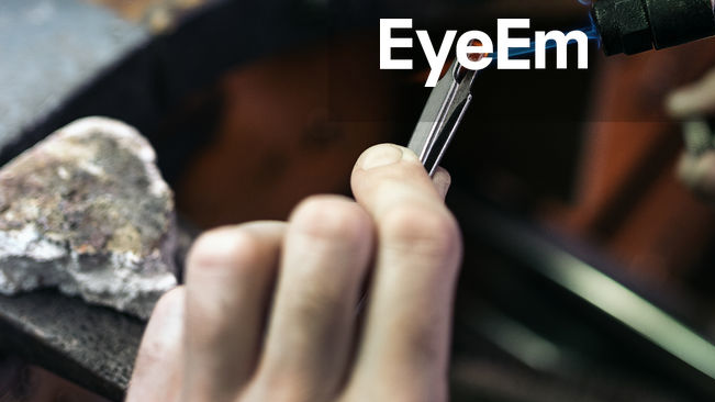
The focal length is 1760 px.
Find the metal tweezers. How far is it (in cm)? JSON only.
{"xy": [442, 115], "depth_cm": 48.1}
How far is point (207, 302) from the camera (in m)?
0.42
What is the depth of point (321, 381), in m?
0.42
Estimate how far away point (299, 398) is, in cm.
42.1
